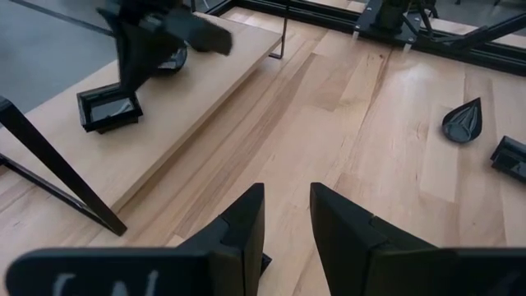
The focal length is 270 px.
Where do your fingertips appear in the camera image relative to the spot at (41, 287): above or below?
Above.
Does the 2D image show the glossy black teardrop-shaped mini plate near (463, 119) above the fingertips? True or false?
True.
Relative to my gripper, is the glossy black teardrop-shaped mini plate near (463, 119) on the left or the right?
Right.
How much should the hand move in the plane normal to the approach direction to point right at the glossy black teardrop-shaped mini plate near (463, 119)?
Right 28.2 centimeters, down 3.5 centimeters.
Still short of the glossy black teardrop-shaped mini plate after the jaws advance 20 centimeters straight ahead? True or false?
True.
